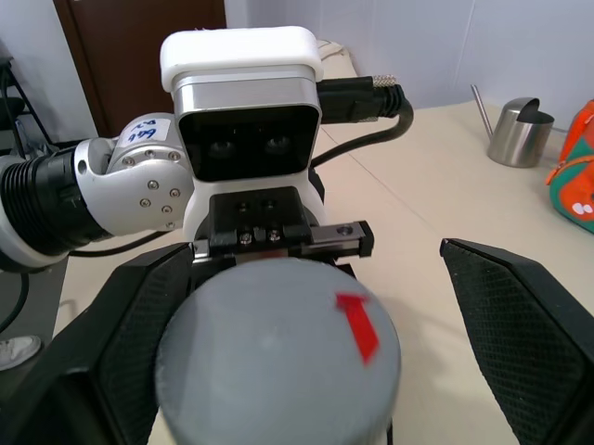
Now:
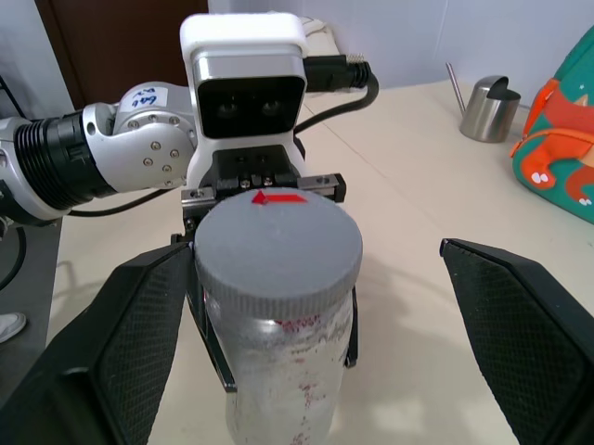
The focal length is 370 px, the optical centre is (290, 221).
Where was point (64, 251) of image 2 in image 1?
[67, 291]
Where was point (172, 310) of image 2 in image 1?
on the gripper
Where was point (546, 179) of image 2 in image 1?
[590, 210]
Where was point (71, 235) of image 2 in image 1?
[75, 273]
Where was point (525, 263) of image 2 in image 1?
on the gripper
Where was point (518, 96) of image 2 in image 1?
[551, 119]
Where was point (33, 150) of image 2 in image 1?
[20, 193]
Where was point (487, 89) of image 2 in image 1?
[517, 112]
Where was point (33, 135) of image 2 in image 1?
[22, 176]
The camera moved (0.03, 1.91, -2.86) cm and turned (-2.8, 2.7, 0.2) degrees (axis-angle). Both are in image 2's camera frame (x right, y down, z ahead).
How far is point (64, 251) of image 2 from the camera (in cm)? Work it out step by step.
Same point in image 1: (67, 291)
Lens distortion: small
Without the rotation = (67, 291) rotated by (2.8, -2.7, -0.2) degrees = (45, 275)
Parallax in y = 275 − 251 = 24 px
Pixels from centre = 275 − 221 = 54 px
Depth = (focal length × move down − pixels from centre × move ahead) ÷ parallax = (370 × 1.91 − 54 × (-2.86)) ÷ 24 = (706.7 − (-154.44)) ÷ 24 = 861.14 ÷ 24 = 35.9 cm
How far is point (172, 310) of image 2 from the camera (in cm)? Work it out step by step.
Same point in image 1: it moves with the camera, so can't triangulate
Depth by eye ≈ 8.6 cm
